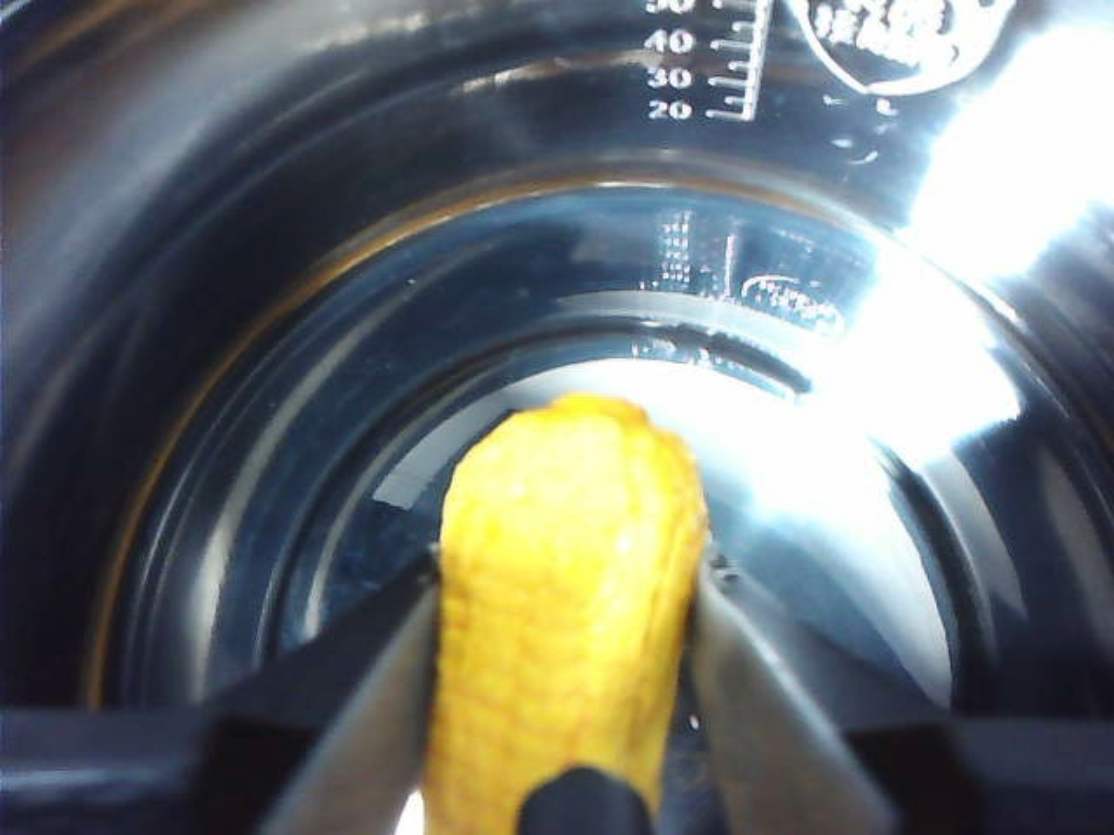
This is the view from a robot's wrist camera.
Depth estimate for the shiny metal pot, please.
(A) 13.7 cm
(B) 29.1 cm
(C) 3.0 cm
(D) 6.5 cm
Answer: (A)
